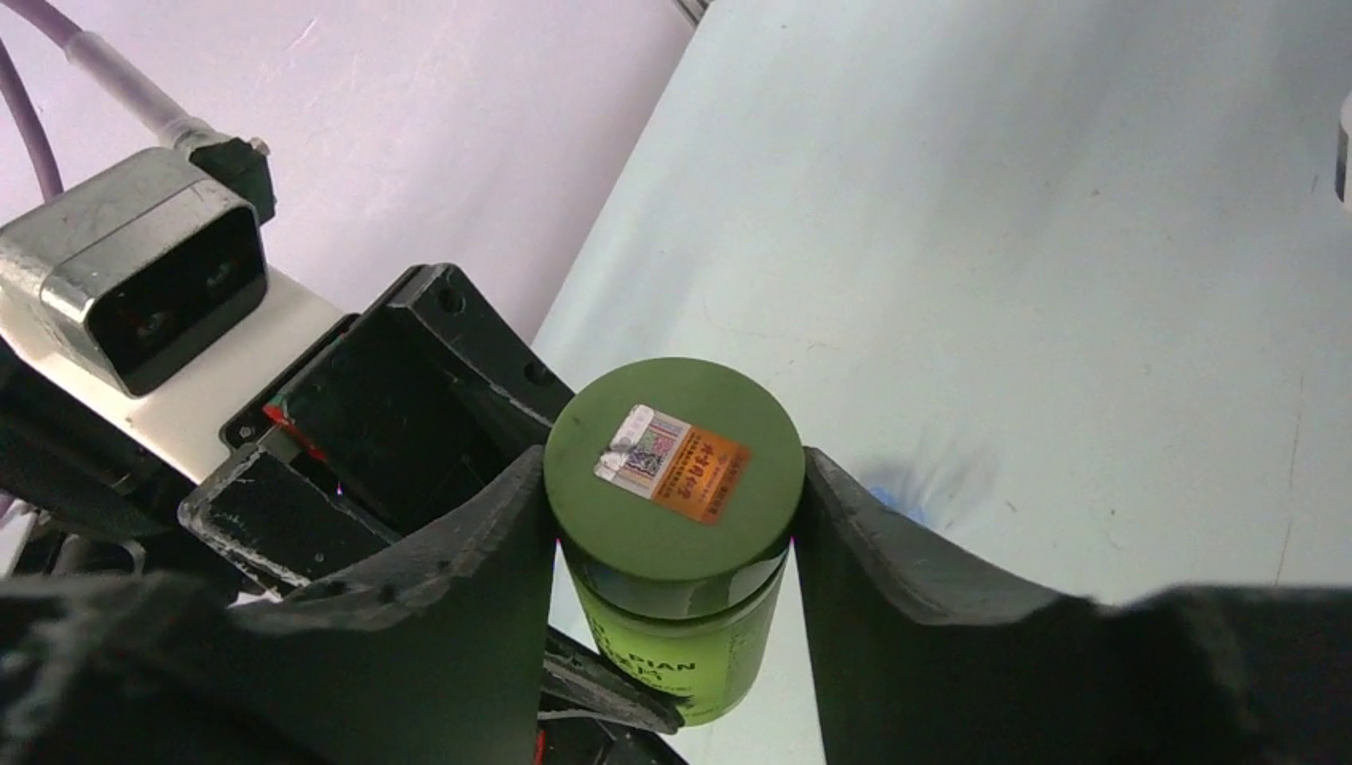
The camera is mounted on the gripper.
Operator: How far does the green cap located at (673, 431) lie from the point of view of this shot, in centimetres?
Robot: Around 13.1 centimetres.
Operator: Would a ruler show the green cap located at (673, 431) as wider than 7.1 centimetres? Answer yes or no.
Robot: No.
